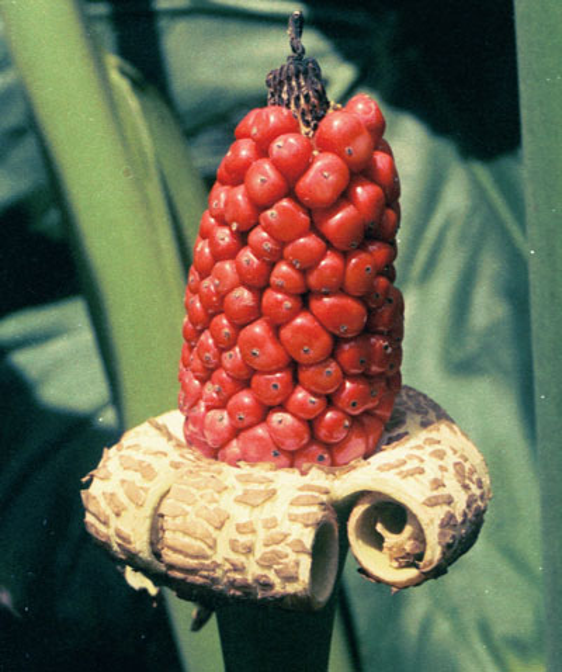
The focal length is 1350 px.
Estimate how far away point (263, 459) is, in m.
0.275
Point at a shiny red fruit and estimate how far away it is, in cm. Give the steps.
Pixel: (346, 139)
Endpoints: (323, 118), (368, 160)
Size in the image = sqrt((368 - 323)^2 + (160 - 118)^2) = 62 px
Real size ≈ 1.2 cm
Distance from the camera = focal length * real size / size in the image = 1350 * 1.2 / 62 = 26.1 cm
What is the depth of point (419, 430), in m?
0.287
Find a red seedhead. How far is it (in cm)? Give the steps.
Pixel: (297, 286)
Endpoints: (280, 467), (292, 24)
Size in the image = sqrt((292 - 280)^2 + (467 - 24)^2) = 443 px
Real size ≈ 8.8 cm
Distance from the camera = focal length * real size / size in the image = 1350 * 8.8 / 443 = 26.8 cm
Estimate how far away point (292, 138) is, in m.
0.253
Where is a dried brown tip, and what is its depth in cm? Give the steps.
Pixel: (299, 82)
Endpoints: (291, 14), (306, 134)
Size in the image = sqrt((306 - 291)^2 + (134 - 14)^2) = 121 px
Real size ≈ 2.4 cm
Distance from the camera = focal length * real size / size in the image = 1350 * 2.4 / 121 = 26.8 cm
